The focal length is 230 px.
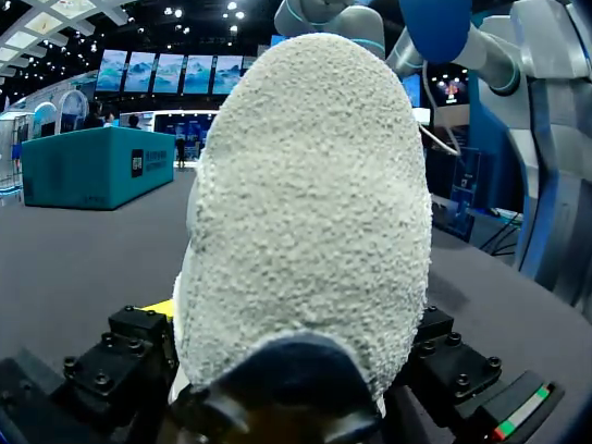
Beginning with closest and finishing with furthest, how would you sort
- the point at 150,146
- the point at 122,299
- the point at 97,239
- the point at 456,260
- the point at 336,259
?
the point at 336,259 → the point at 122,299 → the point at 97,239 → the point at 456,260 → the point at 150,146

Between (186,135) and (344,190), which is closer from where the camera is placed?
(344,190)

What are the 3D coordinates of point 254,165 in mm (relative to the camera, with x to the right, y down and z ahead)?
(-9, -12, 50)

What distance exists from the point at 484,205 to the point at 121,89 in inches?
306.64

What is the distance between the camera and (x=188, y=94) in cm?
471.0

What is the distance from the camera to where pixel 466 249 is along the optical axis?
0.291 meters

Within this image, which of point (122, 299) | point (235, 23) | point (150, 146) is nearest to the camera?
point (122, 299)

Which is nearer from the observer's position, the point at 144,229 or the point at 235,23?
the point at 144,229

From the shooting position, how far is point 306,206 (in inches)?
1.93

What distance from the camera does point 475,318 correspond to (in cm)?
13.5

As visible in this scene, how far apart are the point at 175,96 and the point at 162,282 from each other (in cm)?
625.3

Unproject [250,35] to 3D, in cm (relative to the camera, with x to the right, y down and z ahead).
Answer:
(-115.6, -488.0, 448.4)

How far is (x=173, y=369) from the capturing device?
0.066 m

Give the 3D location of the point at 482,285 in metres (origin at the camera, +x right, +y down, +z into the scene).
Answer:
(0.206, 0.072, 0.185)

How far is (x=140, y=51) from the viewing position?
3.839m

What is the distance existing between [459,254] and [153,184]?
2.056ft

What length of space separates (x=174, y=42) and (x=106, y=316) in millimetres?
6931

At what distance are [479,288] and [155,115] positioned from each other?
6448mm

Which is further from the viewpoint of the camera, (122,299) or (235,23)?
(235,23)

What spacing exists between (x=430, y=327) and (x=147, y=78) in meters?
6.871

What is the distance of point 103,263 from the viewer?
0.156 metres

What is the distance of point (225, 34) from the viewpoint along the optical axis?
4.313 meters

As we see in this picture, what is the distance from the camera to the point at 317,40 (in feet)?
0.169
